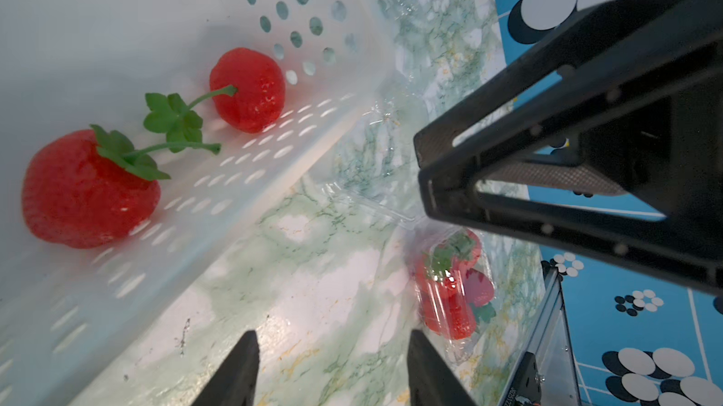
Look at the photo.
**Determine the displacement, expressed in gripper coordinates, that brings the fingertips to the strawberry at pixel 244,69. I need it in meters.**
0.041 meters left, then 0.063 meters up, then 0.098 meters forward

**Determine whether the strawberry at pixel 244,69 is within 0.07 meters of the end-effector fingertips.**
No

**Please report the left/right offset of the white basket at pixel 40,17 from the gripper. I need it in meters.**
0.113 meters left

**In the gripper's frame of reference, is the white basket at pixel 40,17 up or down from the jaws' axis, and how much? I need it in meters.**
0.085 meters up

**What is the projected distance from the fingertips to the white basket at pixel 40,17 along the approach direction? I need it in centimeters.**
7.2 centimeters

